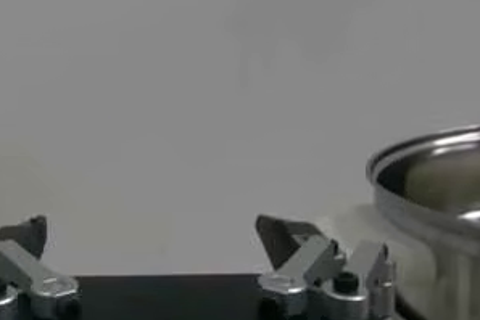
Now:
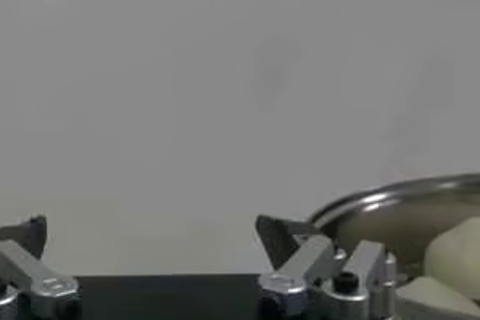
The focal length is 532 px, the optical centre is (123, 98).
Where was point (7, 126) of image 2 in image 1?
[50, 71]
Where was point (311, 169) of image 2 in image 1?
[365, 119]
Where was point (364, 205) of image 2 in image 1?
[433, 148]
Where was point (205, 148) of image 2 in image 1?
[253, 96]
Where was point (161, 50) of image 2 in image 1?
out of view
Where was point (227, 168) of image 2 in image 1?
[276, 116]
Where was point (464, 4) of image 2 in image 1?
out of view
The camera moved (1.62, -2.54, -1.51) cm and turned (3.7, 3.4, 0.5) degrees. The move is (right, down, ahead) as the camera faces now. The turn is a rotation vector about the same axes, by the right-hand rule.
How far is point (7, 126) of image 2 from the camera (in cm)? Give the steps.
In image 1: (50, 71)
Lens distortion: small
Corrected for the turn = (50, 71) rotated by (-3.7, -3.4, -0.5) degrees = (18, 106)
Disparity in y = 106 − 126 = -20 px
Pixels from centre = 106 − 98 = 8 px
Depth = (focal length × move down − pixels from centre × move ahead) / disparity = (532 × (-2.54) − 8 × (-1.51)) / (-20) = (-1351.28 − (-12.08)) / (-20) = -1339.2 / (-20) = 67.0 cm
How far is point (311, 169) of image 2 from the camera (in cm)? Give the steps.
In image 1: (365, 119)
Lens distortion: small
Corrected for the turn = (365, 119) rotated by (-3.7, -3.4, -0.5) degrees = (329, 151)
Disparity in x = 329 − 311 = 18 px
Pixels from centre = 329 − 123 = 206 px
Depth = (focal length × move right − pixels from centre × move ahead) / disparity = (532 × 1.62 − 206 × (-1.51)) / 18 = (861.84 − (-311.06)) / 18 = 1172.9 / 18 = 65.2 cm
